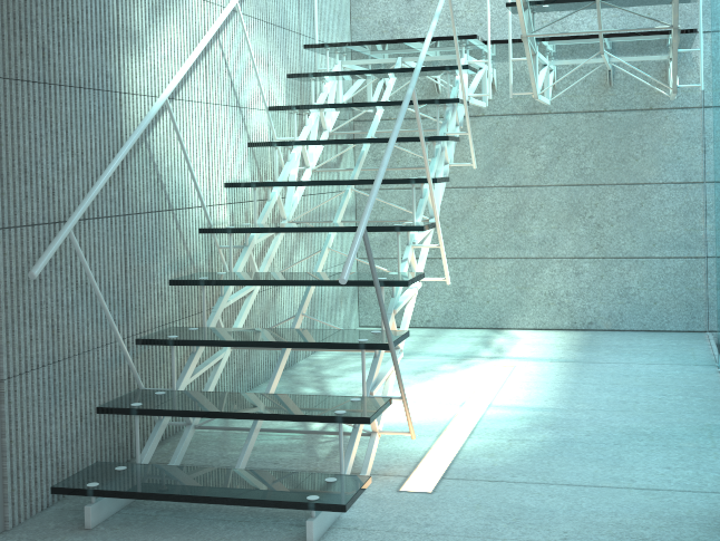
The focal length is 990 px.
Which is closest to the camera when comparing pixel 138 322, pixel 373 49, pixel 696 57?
pixel 138 322

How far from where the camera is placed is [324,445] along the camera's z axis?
344cm

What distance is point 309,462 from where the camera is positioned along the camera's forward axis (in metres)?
3.26

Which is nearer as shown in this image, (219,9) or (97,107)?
(97,107)

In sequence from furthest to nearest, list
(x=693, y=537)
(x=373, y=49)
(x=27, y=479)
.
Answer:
1. (x=373, y=49)
2. (x=27, y=479)
3. (x=693, y=537)

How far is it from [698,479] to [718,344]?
61.7 inches

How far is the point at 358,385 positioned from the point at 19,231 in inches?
76.2

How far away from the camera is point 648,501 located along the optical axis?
2.77 metres

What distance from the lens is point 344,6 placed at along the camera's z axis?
18.3ft

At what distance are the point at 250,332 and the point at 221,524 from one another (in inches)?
26.5

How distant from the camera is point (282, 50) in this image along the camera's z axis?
4.64 m

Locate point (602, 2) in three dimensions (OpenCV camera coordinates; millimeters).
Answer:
(1043, -1148, 4132)

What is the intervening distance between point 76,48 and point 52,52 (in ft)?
0.38

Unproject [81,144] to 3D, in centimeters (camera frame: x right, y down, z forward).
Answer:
(-85, -39, 305)

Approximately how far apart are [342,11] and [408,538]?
144 inches

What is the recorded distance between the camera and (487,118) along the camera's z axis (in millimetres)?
5513

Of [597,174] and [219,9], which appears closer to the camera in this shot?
[219,9]

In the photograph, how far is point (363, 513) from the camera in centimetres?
277

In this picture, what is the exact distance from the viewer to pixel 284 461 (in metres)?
3.28

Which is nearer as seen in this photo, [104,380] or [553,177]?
[104,380]

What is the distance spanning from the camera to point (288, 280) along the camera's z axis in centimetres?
325

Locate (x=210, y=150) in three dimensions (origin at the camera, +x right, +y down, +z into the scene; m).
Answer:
(-0.59, -0.48, 3.90)

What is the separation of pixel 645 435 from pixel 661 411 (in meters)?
0.35
